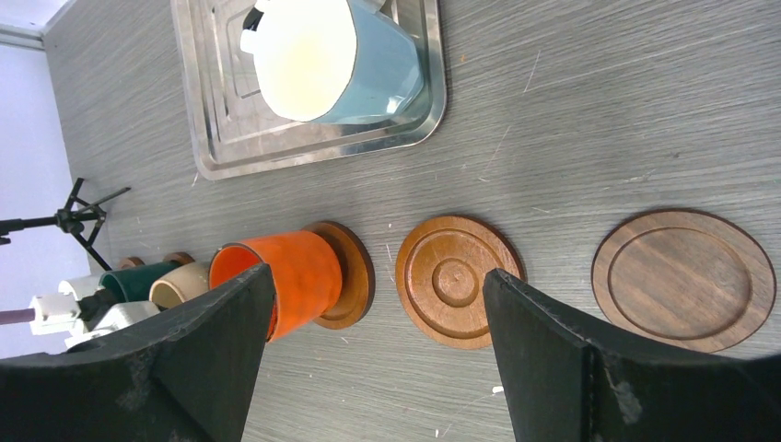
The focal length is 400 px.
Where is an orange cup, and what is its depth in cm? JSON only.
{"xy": [299, 257], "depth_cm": 33.6}
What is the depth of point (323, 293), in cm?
35.1
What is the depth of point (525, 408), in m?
0.105
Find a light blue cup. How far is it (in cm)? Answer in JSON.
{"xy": [383, 87], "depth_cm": 25.8}
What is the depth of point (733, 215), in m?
0.223
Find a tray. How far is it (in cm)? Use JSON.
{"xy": [248, 142], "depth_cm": 45.0}
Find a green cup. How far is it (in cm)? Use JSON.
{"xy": [128, 283], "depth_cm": 49.0}
